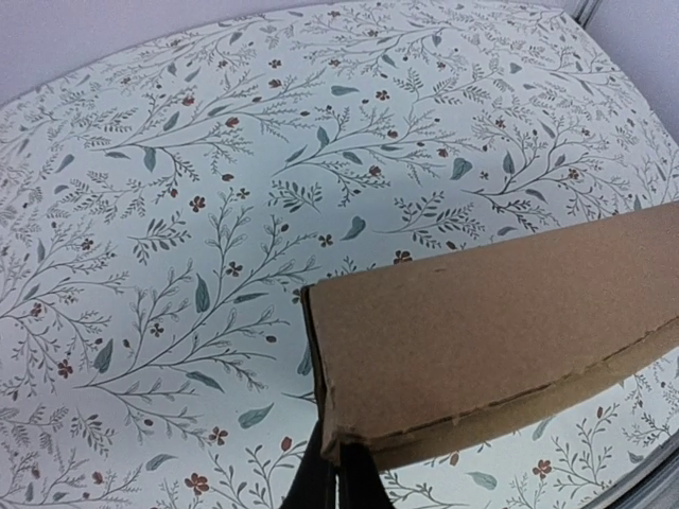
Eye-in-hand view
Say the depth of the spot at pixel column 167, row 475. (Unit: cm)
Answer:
23.2 cm
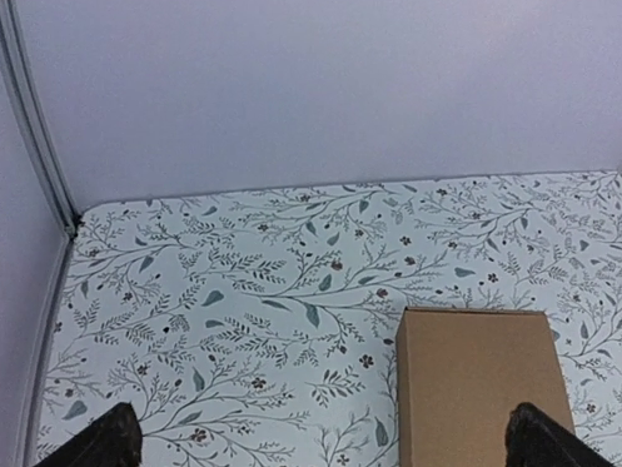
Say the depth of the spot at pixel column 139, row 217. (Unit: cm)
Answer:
63.9 cm
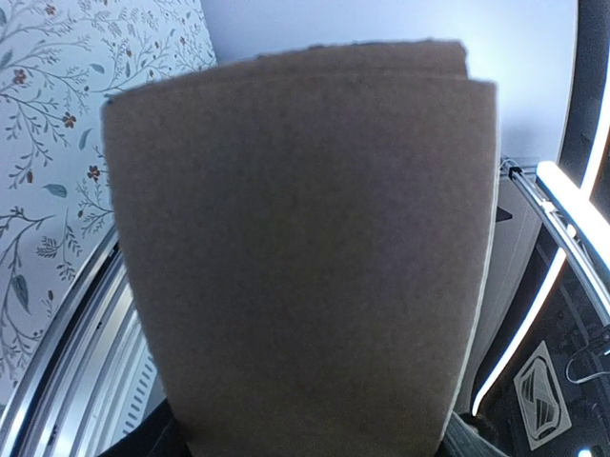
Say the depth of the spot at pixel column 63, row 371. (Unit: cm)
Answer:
21.7 cm
